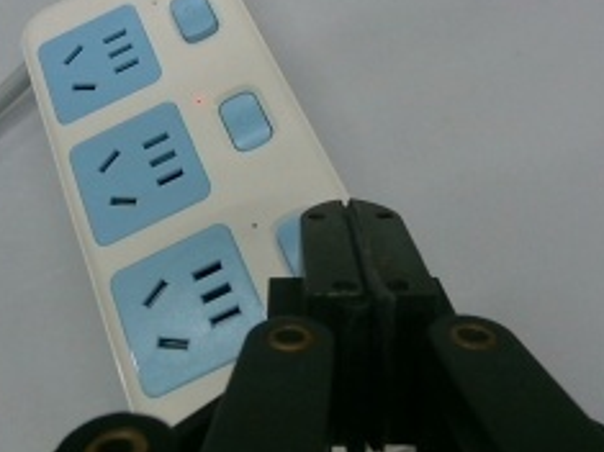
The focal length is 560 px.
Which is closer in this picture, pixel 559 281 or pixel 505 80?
pixel 559 281

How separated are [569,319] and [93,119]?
0.15m

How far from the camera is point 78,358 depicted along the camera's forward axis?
0.557 ft

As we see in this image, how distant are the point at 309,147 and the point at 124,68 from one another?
0.07 metres

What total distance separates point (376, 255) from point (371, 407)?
2.4cm

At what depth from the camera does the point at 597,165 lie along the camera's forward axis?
16.5 cm

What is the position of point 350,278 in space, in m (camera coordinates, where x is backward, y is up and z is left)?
(-0.085, -0.008, -0.007)

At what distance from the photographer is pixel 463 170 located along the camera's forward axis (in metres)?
0.17

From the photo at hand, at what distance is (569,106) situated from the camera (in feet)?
0.57

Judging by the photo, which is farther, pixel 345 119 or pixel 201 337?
pixel 345 119

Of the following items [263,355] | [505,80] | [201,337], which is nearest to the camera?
[263,355]

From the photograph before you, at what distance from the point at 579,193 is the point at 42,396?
0.558 feet

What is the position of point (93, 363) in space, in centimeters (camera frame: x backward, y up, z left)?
(-16.8, -4.1, 6.3)

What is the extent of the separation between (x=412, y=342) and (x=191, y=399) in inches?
2.78

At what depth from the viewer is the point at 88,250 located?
5.86 inches

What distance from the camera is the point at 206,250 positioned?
0.14 m

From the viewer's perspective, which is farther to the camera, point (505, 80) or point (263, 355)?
point (505, 80)

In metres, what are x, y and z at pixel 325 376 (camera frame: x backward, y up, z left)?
(-0.065, -0.017, -0.003)

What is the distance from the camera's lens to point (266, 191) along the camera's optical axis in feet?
0.48

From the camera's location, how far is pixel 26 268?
0.18 meters

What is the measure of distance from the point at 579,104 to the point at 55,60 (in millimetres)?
165

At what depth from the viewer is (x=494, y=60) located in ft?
0.60

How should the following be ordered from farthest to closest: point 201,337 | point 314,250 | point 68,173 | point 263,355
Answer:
point 68,173, point 201,337, point 314,250, point 263,355
